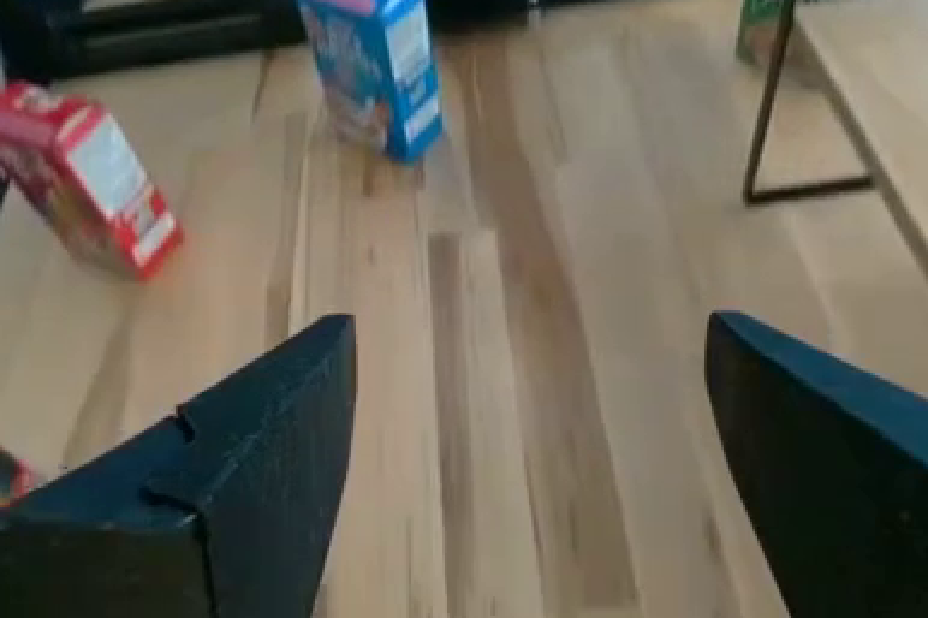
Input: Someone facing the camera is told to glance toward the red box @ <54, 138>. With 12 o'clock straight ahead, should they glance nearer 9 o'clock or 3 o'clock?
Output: 3 o'clock
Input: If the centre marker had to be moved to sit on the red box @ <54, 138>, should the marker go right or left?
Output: left
